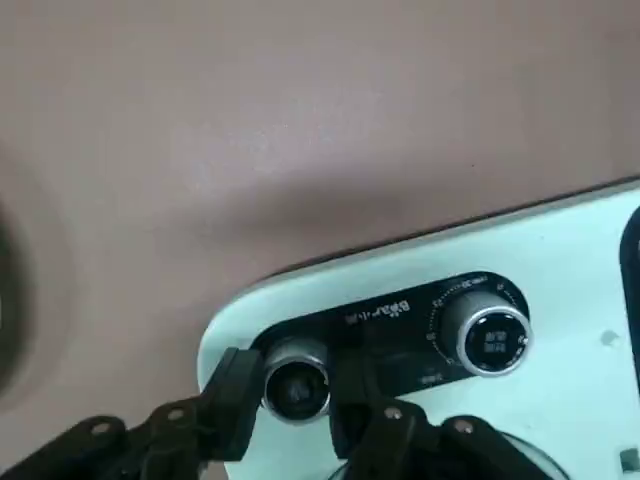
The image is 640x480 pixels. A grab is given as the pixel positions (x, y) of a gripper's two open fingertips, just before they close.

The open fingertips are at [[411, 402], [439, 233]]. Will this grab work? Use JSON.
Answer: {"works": false, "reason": "slips"}

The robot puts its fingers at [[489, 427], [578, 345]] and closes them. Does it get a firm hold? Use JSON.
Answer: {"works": false, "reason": "misses"}

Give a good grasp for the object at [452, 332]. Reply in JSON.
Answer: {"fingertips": [[433, 371], [520, 282]]}

